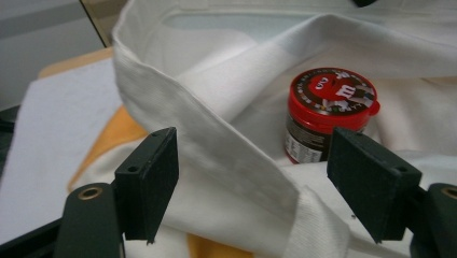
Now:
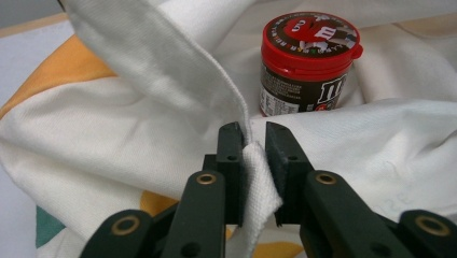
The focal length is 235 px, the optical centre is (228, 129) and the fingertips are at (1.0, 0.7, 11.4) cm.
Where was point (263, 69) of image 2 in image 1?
[289, 118]
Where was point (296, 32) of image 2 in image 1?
[320, 90]
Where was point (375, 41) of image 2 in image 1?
[394, 89]
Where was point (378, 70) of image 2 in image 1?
[396, 117]
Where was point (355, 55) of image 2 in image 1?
[373, 112]
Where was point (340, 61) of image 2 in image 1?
[359, 118]
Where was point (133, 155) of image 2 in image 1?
[179, 205]
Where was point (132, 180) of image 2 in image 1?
[180, 226]
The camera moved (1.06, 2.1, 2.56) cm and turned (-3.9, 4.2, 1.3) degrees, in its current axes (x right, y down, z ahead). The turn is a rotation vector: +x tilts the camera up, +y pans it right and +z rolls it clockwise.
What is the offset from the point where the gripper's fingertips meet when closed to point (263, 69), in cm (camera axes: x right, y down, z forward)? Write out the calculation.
Match in image 1: (289, 118)
Lens distortion: small
Without the rotation = (289, 118) rotated by (3.9, -4.2, -1.3) degrees = (271, 101)
Disparity in y = 101 - 69 = 32 px
Pixels from centre = 101 - 129 = -28 px
Depth = (focal length * move down - pixels from centre * move ahead) / disparity = (235 * 2.1 - (-28) * 2.56) / 32 = (493.5 - (-71.68)) / 32 = 565.18 / 32 = 17.7 cm
Right of the camera = (x - centre x) * depth / focal length = (263 - 228) * 17.7 / 235 = 2.6 cm
Down from the camera = (y - centre y) * depth / focal length = (69 - 129) * 17.7 / 235 = -4.5 cm
From the fingertips = (right, down, depth) - fingertips = (2.6, -4.5, 17.7) - (1.0, 0.7, 11.4) = (1.6, -5.2, 6.3) cm
Between the fingers? no
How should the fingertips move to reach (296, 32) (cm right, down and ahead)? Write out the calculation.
Match in image 1: (320, 90)
Lens distortion: small
Without the rotation = (320, 90) rotated by (3.9, -4.2, -1.3) degrees = (301, 73)
Disparity in y = 73 - 32 = 41 px
Pixels from centre = 73 - 129 = -56 px
Depth = (focal length * move down - pixels from centre * move ahead) / disparity = (235 * 2.1 - (-56) * 2.56) / 41 = (493.5 - (-143.36)) / 41 = 636.86 / 41 = 15.5 cm
Right of the camera = (x - centre x) * depth / focal length = (296 - 228) * 15.5 / 235 = 4.5 cm
Down from the camera = (y - centre y) * depth / focal length = (32 - 129) * 15.5 / 235 = -6.4 cm
From the fingertips = (right, down, depth) - fingertips = (4.5, -6.4, 15.5) - (1.0, 0.7, 11.4) = (3.5, -7.1, 4.1) cm
Between the fingers? no
